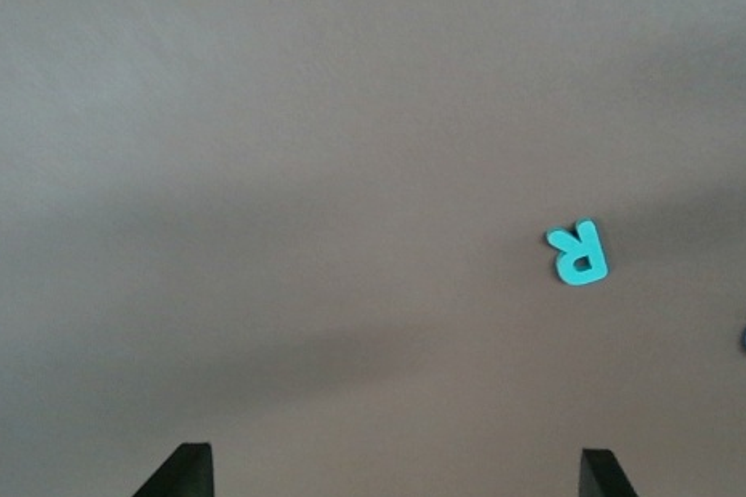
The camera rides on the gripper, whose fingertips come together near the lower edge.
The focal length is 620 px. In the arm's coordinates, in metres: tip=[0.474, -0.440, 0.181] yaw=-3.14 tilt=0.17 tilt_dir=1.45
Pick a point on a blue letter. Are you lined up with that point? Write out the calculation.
Blue letter: at (583, 260)
Where the gripper would land: (424, 270)
Offset right in the image ~ 0.087 m
Offset up in the image ~ 0.006 m
Image right, in the arm's axes = (cos(yaw), sin(yaw)) = (cos(-3.14), sin(-3.14)) = (-1.000, -0.002)
Image up, in the arm's axes = (-sin(yaw), cos(yaw)) = (0.002, -1.000)
Move = offset right * image right + offset up * image up = 0.087 * (-1.000, -0.002) + 0.006 * (0.002, -1.000) = (-0.087, -0.006) m
New position = tip + move = (0.474, -0.440) + (-0.087, -0.006) = (0.387, -0.446) m
Length of the move = sqrt((-0.087)**2 + (-0.006)**2) = 0.087 m
Lined up (within 0.02 m)? 0.087 >= 0.02, so no
